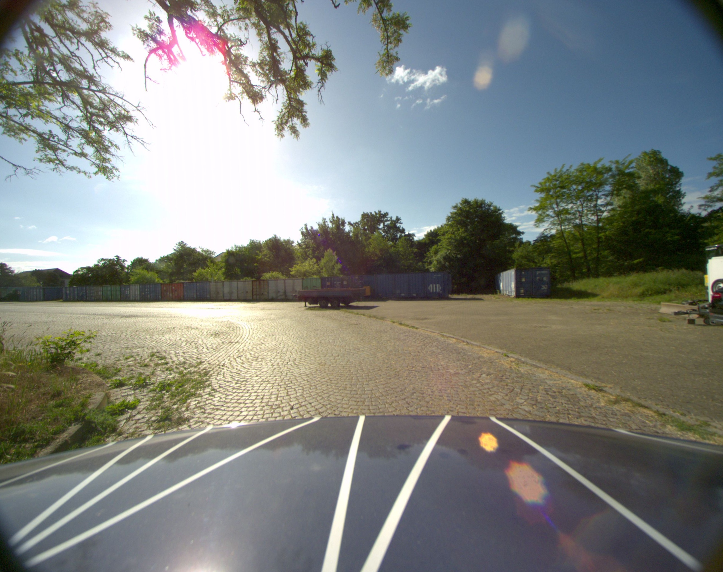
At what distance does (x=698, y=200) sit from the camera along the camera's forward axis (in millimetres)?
22294

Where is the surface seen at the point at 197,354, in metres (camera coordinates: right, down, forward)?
(-4.43, 1.74, 6.78)

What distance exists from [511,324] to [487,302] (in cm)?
1167

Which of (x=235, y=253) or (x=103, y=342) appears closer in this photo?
(x=103, y=342)

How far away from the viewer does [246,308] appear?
72.9ft

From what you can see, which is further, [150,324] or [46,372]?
[150,324]

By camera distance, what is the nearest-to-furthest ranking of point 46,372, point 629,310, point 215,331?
point 46,372 < point 215,331 < point 629,310

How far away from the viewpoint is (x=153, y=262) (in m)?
70.3

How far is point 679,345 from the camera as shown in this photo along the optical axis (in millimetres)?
6219

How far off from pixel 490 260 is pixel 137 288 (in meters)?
53.8

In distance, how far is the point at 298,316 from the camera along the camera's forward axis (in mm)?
14420

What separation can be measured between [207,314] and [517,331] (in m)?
18.1

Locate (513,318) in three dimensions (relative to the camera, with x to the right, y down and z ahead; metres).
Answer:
(7.01, 1.40, 11.86)

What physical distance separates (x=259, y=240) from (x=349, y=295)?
4986 centimetres

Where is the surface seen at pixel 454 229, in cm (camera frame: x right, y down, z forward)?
(1425, -929, 3962)

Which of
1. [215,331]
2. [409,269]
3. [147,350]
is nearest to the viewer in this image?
[147,350]

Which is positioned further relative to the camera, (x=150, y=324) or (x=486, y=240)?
(x=486, y=240)

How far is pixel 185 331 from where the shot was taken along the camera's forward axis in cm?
1017

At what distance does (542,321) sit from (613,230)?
24.8 meters

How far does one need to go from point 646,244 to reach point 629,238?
1847 millimetres

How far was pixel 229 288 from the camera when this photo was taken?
32.9m

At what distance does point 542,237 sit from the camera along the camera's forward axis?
32680 millimetres

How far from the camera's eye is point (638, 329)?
8.25 metres
